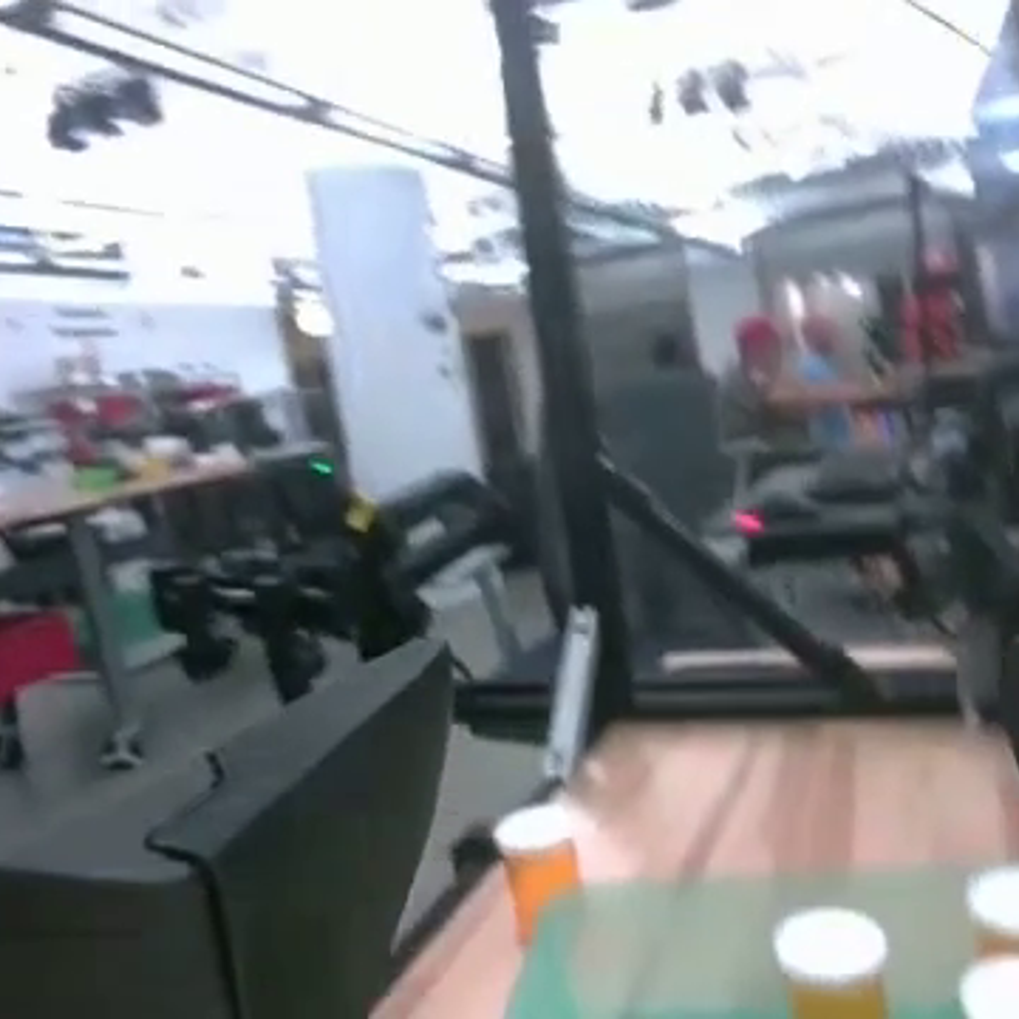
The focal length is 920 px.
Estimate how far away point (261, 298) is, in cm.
450.2
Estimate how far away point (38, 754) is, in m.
3.383
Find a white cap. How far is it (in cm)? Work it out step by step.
Location: (830, 946)
Opposite edges: (774, 948), (887, 948)
Size in pixels = 887 - 774 = 113 px
Real size ≈ 4.5 cm
Depth = focal length * real size / size in pixels = 920 * 4.5 / 113 = 36.6 cm
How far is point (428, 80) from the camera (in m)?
4.387
